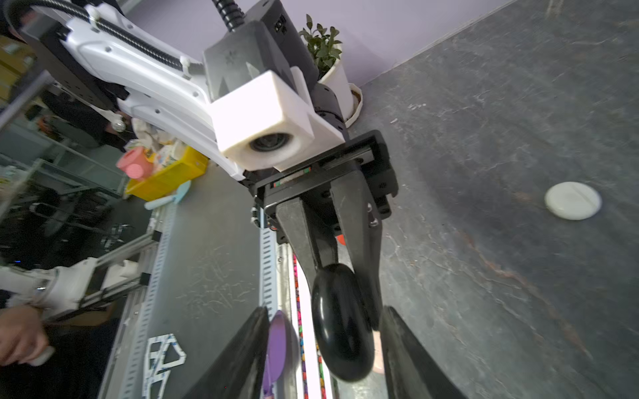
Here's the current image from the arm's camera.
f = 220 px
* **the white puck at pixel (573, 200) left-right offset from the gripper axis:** 330 mm right
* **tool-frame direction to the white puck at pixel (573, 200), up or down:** down
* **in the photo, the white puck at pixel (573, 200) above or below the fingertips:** above
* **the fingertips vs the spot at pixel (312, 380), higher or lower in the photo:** higher
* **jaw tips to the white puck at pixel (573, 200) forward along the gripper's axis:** 190 mm
